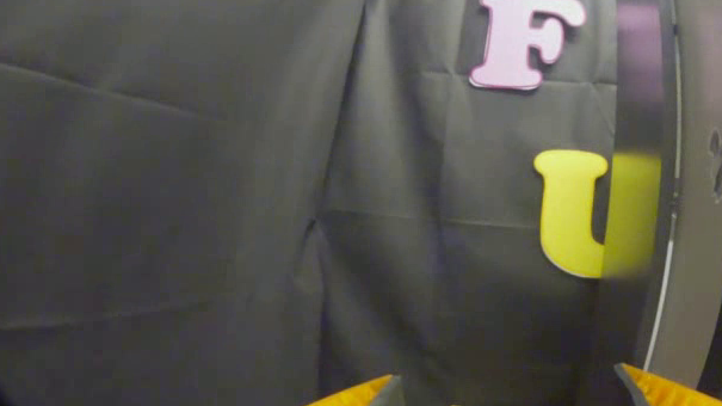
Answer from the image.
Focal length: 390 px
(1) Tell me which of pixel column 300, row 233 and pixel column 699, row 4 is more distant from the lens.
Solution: pixel column 300, row 233
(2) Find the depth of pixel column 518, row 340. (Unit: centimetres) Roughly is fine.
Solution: roughly 77 centimetres
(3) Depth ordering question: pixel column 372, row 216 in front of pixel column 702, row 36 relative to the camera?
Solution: no
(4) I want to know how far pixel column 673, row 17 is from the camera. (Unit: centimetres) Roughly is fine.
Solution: roughly 26 centimetres
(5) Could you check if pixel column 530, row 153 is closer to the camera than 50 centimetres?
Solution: no
